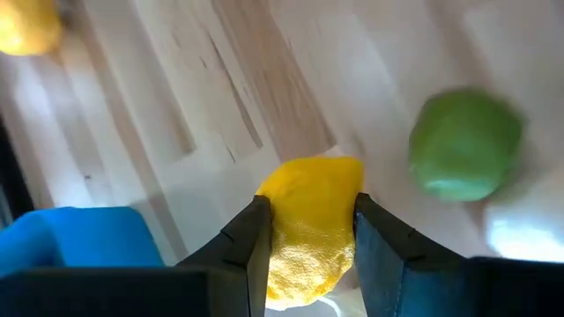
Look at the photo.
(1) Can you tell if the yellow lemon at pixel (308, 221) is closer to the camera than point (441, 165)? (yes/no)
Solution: yes
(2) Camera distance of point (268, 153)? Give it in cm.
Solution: about 18.8 centimetres
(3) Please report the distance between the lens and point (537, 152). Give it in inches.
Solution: about 5.5 inches
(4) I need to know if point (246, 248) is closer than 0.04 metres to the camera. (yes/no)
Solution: no
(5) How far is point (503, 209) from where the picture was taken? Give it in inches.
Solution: about 4.8 inches
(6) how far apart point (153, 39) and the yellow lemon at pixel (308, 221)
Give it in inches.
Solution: about 7.7 inches
